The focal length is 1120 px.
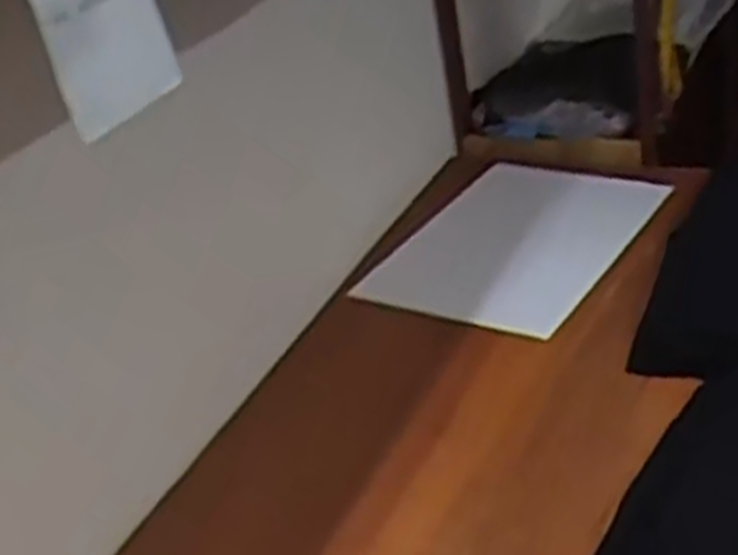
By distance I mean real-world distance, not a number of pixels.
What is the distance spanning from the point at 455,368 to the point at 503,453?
0.408 feet

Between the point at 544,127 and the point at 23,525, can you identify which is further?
the point at 544,127

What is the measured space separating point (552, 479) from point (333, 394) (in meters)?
0.26

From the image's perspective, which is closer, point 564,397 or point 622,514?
point 622,514

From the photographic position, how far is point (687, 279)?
1384 mm

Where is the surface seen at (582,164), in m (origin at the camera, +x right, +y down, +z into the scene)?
(0.324, -0.171, 1.688)

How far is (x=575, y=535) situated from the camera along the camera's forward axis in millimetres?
1049

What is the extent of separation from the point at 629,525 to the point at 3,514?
0.58 meters

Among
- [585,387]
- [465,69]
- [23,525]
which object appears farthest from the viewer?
[465,69]

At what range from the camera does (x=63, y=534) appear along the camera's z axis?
44.17 inches

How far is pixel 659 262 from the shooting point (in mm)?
1387

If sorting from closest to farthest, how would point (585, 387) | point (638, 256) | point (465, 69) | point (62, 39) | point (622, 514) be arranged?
1. point (62, 39)
2. point (622, 514)
3. point (585, 387)
4. point (638, 256)
5. point (465, 69)

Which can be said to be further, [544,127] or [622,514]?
[544,127]

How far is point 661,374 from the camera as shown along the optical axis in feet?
4.00

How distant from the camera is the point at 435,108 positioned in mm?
1756

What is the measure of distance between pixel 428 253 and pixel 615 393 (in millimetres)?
551

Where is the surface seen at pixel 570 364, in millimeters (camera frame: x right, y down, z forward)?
(224, 97, 1230)

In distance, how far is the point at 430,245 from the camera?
1699 millimetres

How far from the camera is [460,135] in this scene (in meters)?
1.79

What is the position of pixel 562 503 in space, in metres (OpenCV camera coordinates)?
(0.191, 0.223, 1.089)

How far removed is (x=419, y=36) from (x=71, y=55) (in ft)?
4.04

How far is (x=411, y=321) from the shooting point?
4.432 feet

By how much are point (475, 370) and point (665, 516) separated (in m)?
0.30
